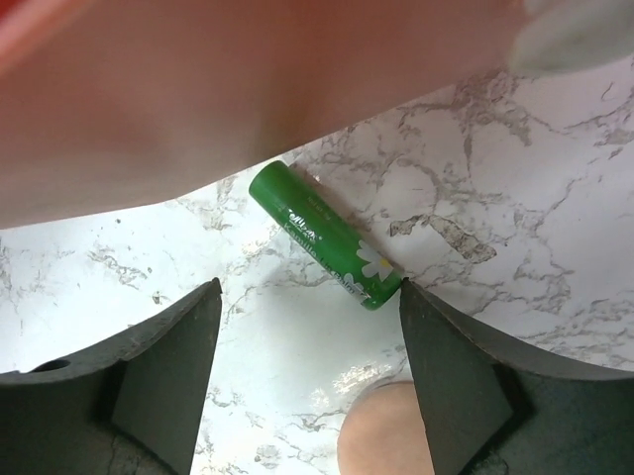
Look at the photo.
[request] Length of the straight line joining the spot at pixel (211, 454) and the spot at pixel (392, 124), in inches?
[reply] 7.1 inches
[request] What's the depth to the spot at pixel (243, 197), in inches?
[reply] 6.9 inches
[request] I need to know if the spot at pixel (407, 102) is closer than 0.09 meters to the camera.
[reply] no
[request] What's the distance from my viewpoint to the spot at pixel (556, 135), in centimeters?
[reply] 13.1 centimeters
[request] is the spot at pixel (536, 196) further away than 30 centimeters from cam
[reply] no
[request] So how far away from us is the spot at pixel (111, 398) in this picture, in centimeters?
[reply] 7.0 centimeters
